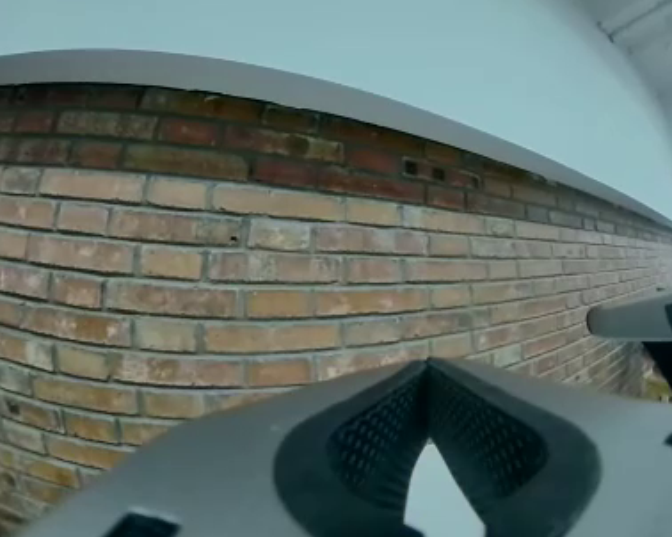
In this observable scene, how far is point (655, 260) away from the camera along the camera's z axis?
96.6cm

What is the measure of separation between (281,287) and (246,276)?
0.063 meters

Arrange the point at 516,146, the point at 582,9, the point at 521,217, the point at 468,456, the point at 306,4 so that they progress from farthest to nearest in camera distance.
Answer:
the point at 582,9 > the point at 521,217 > the point at 516,146 > the point at 306,4 > the point at 468,456

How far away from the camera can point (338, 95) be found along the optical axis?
40.5cm

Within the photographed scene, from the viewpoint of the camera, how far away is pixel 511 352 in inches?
23.75

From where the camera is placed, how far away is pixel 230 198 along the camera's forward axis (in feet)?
1.560

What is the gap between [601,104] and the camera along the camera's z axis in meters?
0.631

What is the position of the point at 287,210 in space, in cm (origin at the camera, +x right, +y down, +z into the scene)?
(-9.1, -10.3, 49.6)

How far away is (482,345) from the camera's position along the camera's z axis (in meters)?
0.582

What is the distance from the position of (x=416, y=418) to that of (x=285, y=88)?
0.480 meters

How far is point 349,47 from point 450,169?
36.5 cm

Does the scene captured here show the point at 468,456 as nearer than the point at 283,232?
Yes

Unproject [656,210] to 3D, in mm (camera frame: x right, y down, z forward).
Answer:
(1697, -257, 758)

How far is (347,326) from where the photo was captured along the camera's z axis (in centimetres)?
51.3

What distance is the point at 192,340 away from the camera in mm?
456

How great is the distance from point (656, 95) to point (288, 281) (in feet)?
13.022

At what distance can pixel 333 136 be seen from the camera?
518 mm

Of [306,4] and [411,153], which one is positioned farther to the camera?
[411,153]

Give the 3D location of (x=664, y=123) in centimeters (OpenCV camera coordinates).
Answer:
(309.9, -137.0, 108.9)

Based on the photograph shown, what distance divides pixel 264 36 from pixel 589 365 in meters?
1.338

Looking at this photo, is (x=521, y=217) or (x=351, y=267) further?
(x=521, y=217)

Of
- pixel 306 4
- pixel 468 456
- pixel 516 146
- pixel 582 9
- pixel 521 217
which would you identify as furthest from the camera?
pixel 582 9

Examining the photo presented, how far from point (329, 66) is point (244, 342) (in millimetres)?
472
